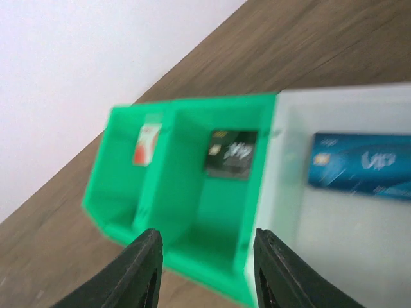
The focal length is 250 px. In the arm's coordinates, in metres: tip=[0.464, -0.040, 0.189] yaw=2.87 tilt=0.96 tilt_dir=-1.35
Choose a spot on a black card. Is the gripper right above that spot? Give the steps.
Black card: pixel (231, 152)
Where the gripper would land: (313, 247)
Error right in the image: about -0.071 m
Error up in the image: about 0.104 m
Image right, in the arm's axes = (cos(yaw), sin(yaw)) = (cos(2.87), sin(2.87)) = (-0.963, 0.268)
Image up, in the arm's axes = (-sin(yaw), cos(yaw)) = (-0.268, -0.963)
Move = error right * image right + error up * image up = -0.071 * (-0.963, 0.268) + 0.104 * (-0.268, -0.963) = (0.041, -0.119) m
Goal = tip + move = (0.464, -0.040) + (0.041, -0.119) = (0.505, -0.159) m
Length of the move = sqrt(0.041^2 + (-0.119)^2) = 0.126 m
Lined up (within 0.02 m)? 0.126 >= 0.02, so no
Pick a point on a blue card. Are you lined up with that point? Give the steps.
Blue card: pixel (359, 165)
Where the gripper would land: (313, 247)
Error right in the image: about 0.050 m
Error up in the image: about 0.066 m
Image right, in the arm's axes = (cos(yaw), sin(yaw)) = (cos(2.87), sin(2.87)) = (-0.963, 0.268)
Image up, in the arm's axes = (-sin(yaw), cos(yaw)) = (-0.268, -0.963)
Move = error right * image right + error up * image up = 0.050 * (-0.963, 0.268) + 0.066 * (-0.268, -0.963) = (-0.066, -0.050) m
Goal = tip + move = (0.464, -0.040) + (-0.066, -0.050) = (0.398, -0.090) m
Length of the move = sqrt((-0.066)^2 + (-0.050)^2) = 0.083 m
Lined up (within 0.02 m)? 0.083 >= 0.02, so no
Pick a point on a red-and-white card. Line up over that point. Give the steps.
Red-and-white card: pixel (147, 142)
Where the gripper would land: (313, 247)
Error right in the image: about -0.197 m
Error up in the image: about 0.142 m
Image right, in the arm's axes = (cos(yaw), sin(yaw)) = (cos(2.87), sin(2.87)) = (-0.963, 0.268)
Image up, in the arm's axes = (-sin(yaw), cos(yaw)) = (-0.268, -0.963)
Move = error right * image right + error up * image up = -0.197 * (-0.963, 0.268) + 0.142 * (-0.268, -0.963) = (0.152, -0.190) m
Goal = tip + move = (0.464, -0.040) + (0.152, -0.190) = (0.616, -0.230) m
Length of the move = sqrt(0.152^2 + (-0.190)^2) = 0.243 m
Lined up before moving (within 0.02 m)? 0.243 >= 0.02, so no
